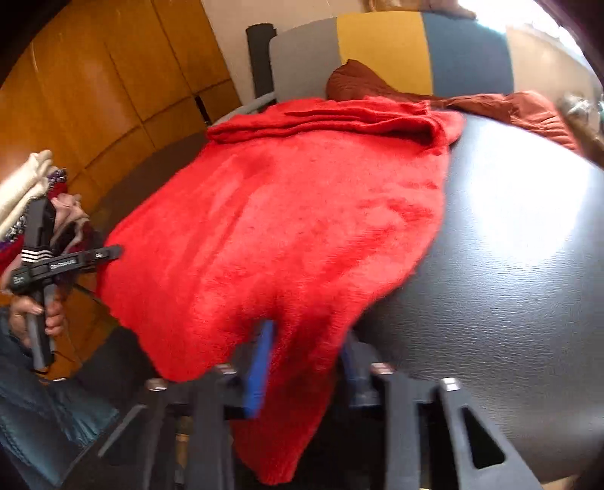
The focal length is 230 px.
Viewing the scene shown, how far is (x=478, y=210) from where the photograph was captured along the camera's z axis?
0.16 metres

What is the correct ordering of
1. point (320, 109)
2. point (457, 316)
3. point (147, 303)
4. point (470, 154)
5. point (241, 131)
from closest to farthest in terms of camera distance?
point (457, 316) → point (147, 303) → point (470, 154) → point (320, 109) → point (241, 131)

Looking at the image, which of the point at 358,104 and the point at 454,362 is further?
the point at 358,104

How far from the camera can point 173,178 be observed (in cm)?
35.1

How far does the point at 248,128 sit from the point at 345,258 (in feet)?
1.13

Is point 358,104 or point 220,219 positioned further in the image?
point 358,104

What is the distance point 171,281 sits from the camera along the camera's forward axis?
183 mm

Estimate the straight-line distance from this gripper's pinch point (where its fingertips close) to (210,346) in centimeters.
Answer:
6.5

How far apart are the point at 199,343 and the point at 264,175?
194 mm

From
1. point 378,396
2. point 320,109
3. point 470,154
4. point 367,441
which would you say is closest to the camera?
point 378,396

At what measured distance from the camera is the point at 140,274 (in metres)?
0.20

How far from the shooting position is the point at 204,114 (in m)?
1.15

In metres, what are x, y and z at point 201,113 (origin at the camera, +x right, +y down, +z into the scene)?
(-0.617, -0.926, 1.119)

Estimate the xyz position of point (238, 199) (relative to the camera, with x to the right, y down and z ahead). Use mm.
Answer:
(-66, -67, 233)

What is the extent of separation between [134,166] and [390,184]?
1212 millimetres

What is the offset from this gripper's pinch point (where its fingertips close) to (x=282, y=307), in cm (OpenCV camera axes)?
(-1.1, -1.1, 0.2)

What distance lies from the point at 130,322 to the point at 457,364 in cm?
28.4

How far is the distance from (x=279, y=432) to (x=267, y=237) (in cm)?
14.0

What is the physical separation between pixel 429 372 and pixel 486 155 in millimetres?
289

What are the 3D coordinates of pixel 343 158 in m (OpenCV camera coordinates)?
(0.048, -0.117, 0.238)

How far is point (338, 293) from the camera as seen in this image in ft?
0.40

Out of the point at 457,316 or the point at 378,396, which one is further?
the point at 457,316

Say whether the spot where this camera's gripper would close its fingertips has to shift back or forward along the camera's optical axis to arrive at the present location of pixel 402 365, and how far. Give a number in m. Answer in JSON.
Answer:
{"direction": "back", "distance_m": 0.021}

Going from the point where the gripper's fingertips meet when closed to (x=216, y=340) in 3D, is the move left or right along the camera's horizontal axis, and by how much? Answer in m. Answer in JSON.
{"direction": "left", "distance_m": 0.057}

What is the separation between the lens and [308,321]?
121mm

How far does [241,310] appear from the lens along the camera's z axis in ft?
0.48

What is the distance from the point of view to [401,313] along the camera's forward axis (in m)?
0.13
